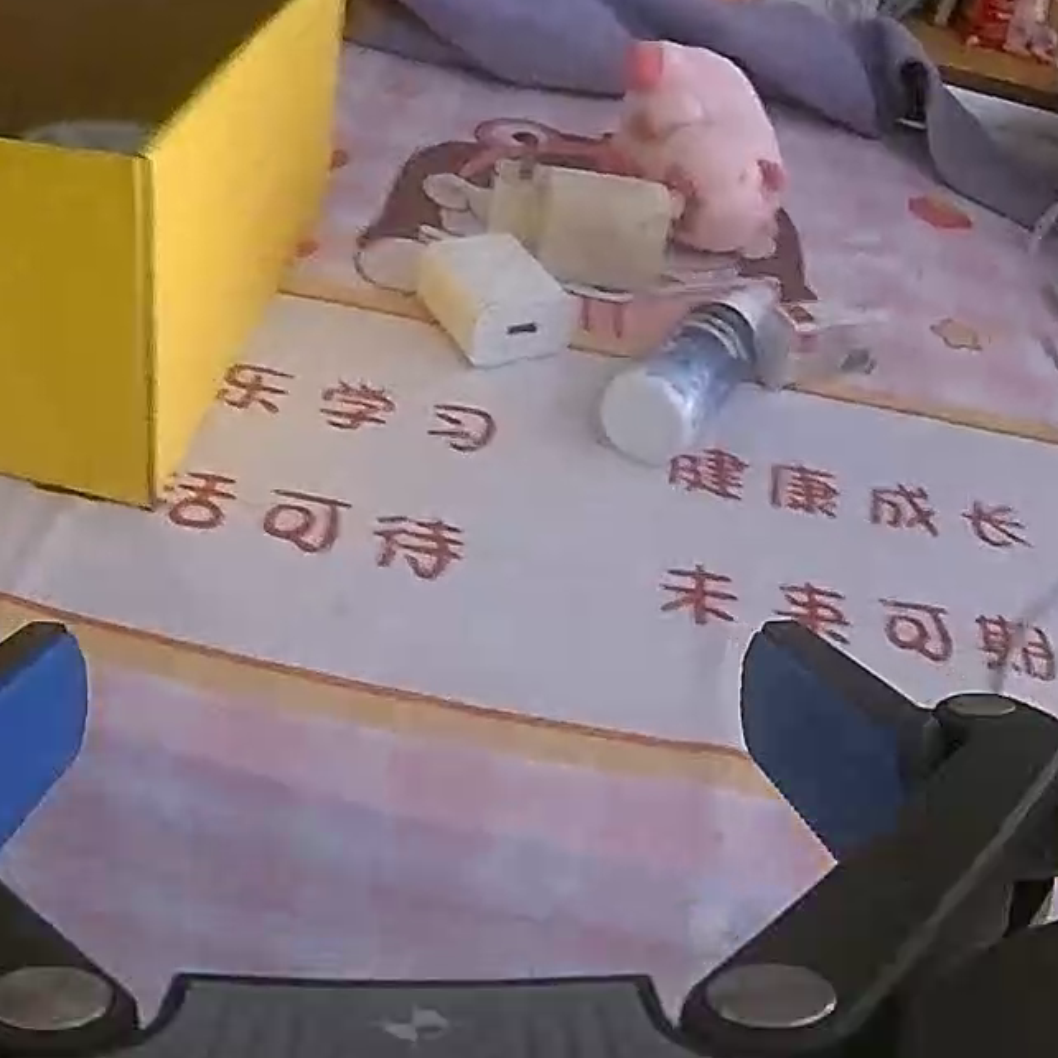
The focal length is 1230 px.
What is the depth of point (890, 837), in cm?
7.1
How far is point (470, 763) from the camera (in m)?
0.303
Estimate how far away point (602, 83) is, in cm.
68.9
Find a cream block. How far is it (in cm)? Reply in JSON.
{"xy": [599, 224], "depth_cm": 49.9}
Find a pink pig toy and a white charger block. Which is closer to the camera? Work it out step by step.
Pink pig toy: at (706, 142), depth ≈ 52.5 cm
White charger block: at (495, 302), depth ≈ 44.7 cm
Comparison: 44.7 < 52.5
Closer to the camera: white charger block
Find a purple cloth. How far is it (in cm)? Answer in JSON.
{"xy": [615, 10], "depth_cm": 69.6}
